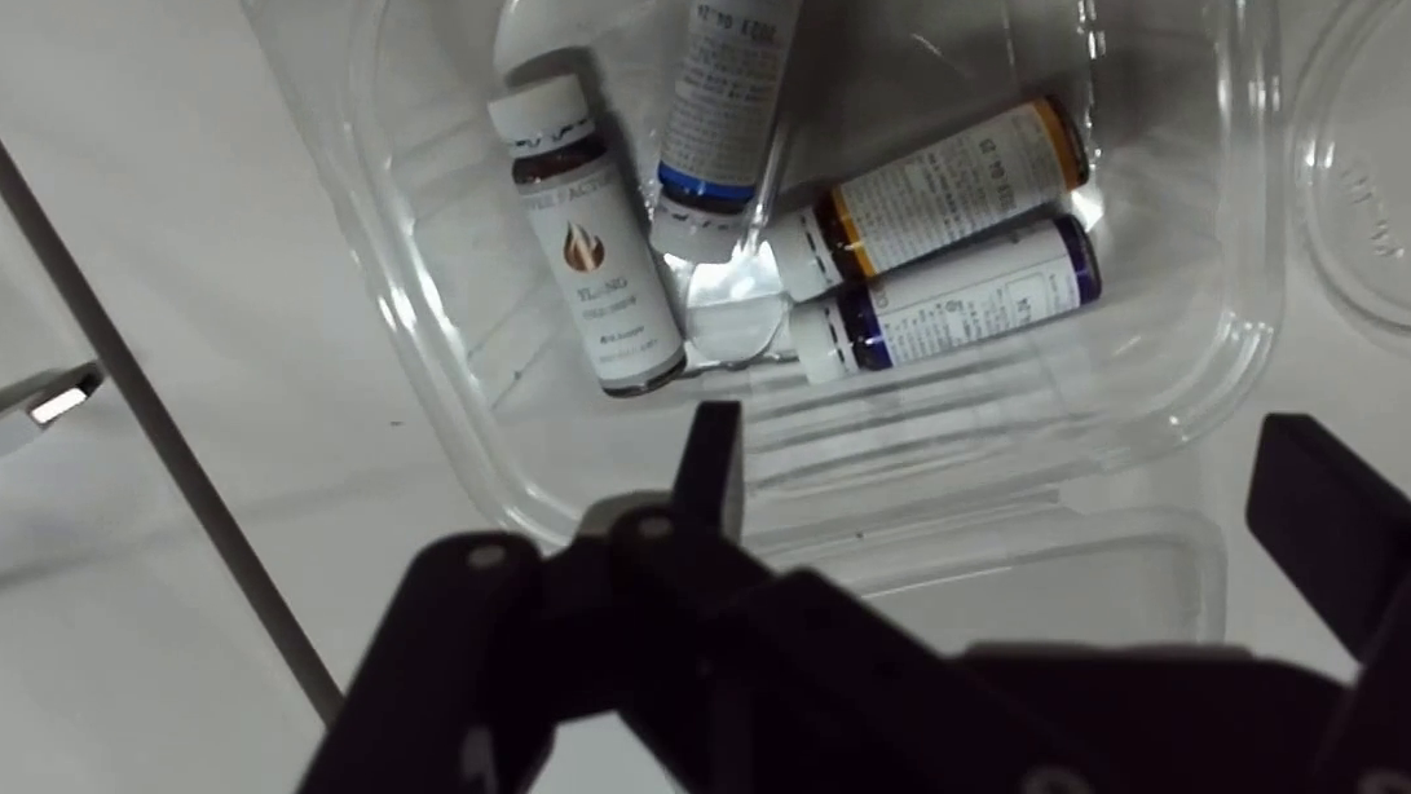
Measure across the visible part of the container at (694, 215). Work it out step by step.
True span ≈ 24.7 cm
Endpoints: (338, 215), (1282, 215)
Span in the image = 1282 - 338 = 944 px
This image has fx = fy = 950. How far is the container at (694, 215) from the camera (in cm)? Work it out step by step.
Distance = focal length × true span / span in the image = 950 × 24.7 / 944 = 24.9 cm
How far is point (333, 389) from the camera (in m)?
0.260
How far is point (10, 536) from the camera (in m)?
0.272
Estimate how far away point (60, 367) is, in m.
0.253
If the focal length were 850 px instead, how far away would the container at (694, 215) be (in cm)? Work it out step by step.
Distance = focal length × true span / span in the image = 850 × 24.7 / 944 = 22.2 cm
